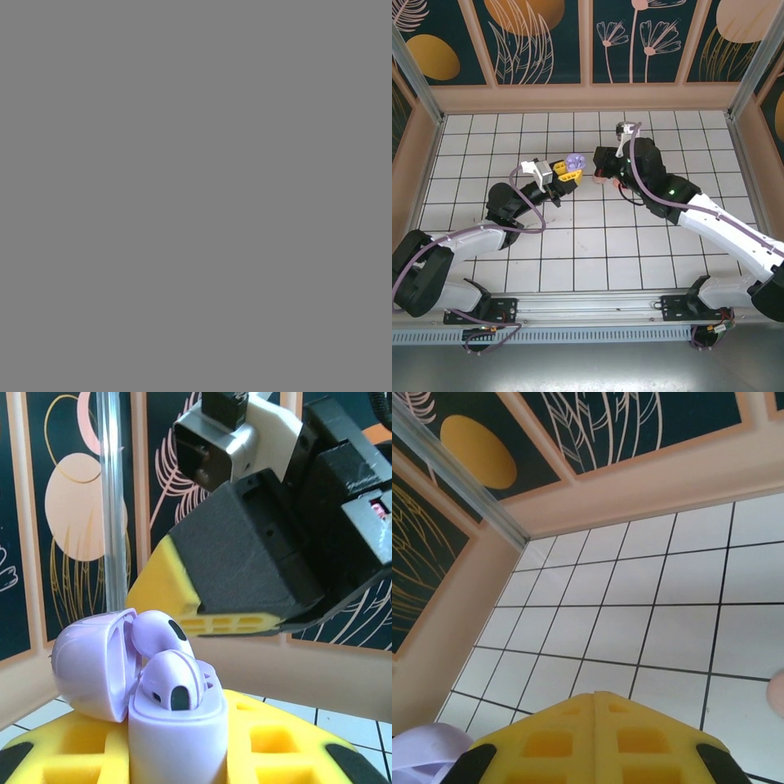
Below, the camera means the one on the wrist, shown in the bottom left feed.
Q1. Which is at a greater distance from the camera, the lilac charging case at 175,738 or the spot at 336,647?
Options: the lilac charging case at 175,738 | the spot at 336,647
A1. the spot at 336,647

Q2. Compute the depth of the spot at 321,532 in camera coordinates.
Options: 19.9 cm | 7.6 cm | 4.7 cm | 12.3 cm
A2. 12.3 cm

Q3. Of the two, the spot at 95,631 and the spot at 333,624, which one is farther back?
Options: the spot at 333,624 | the spot at 95,631
A3. the spot at 333,624

Q4. What depth would a depth sensor at the camera report for the spot at 355,570?
Options: 31.4 cm | 18.5 cm | 10.9 cm
A4. 10.9 cm

Q5. How far away does the spot at 254,620 sit from the point where this was shot?
Options: 8.2 cm | 21.2 cm | 34.1 cm | 13.2 cm
A5. 13.2 cm

Q6. From this vantage point, how far off is the spot at 379,446?
Options: 9.1 cm | 5.5 cm | 3.4 cm | 15.0 cm
A6. 15.0 cm

Q7. If you measured straight from the lilac charging case at 175,738 to the spot at 333,624 with a ruler, what would you get?
Options: 44.5 cm | 106.5 cm | 164.6 cm | 68.9 cm
A7. 68.9 cm

Q8. How far is it from the spot at 336,647 over to the spot at 254,620?
Options: 174.2 cm | 104.2 cm | 62.3 cm
A8. 62.3 cm

